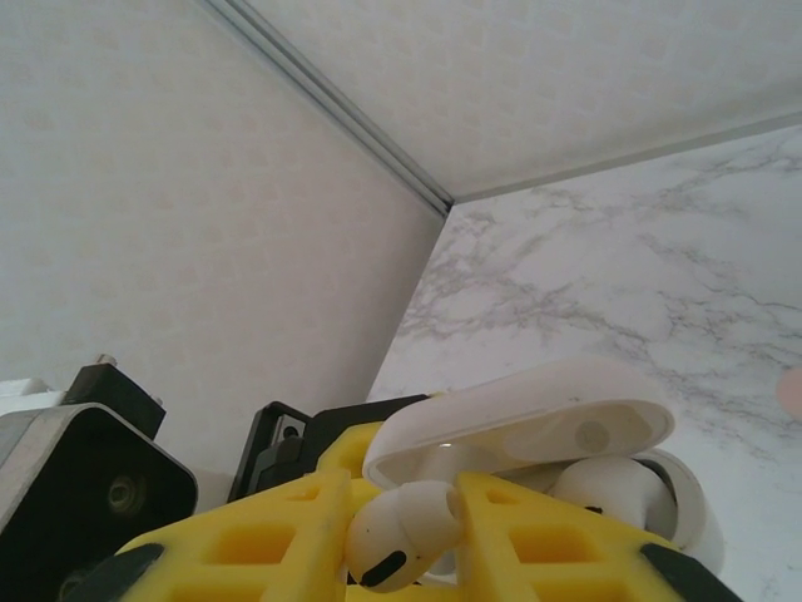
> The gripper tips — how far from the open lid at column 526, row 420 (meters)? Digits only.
0.027
